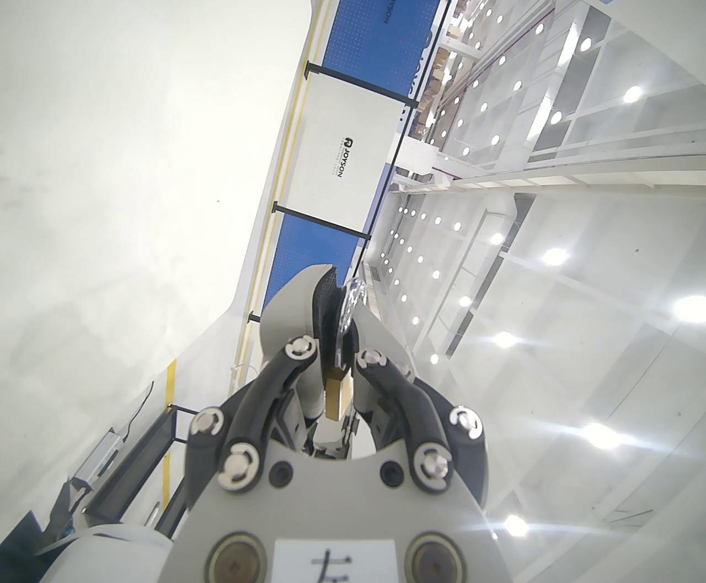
farthest of the spot at (601, 292) and the spot at (222, 350):
The spot at (601, 292)
the spot at (271, 194) camera distance:
3.09 metres
sensor-to-spot at (472, 277) distance:
8.09 metres
measured depth of the spot at (507, 399):
6.25 metres
depth to the spot at (613, 475):
4.17 metres
viewer distance to the spot at (233, 70):
0.29 metres
point-to-point distance the spot at (507, 399)–the spot at (222, 350):
6.59 metres
